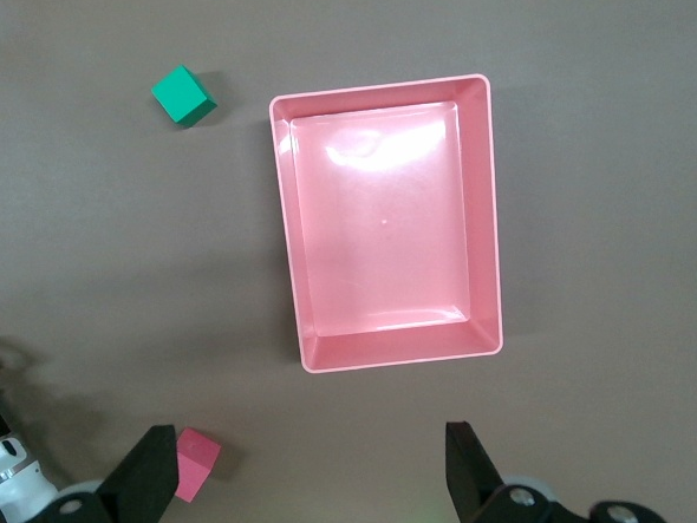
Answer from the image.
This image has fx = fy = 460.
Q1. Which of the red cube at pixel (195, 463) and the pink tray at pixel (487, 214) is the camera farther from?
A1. red cube

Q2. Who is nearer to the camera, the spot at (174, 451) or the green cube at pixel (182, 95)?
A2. spot at (174, 451)

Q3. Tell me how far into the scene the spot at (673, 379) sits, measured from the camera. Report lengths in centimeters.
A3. 66.3

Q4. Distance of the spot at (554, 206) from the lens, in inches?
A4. 24.2

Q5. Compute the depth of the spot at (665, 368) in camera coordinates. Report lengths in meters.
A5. 0.660

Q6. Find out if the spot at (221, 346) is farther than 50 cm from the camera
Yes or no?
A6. yes

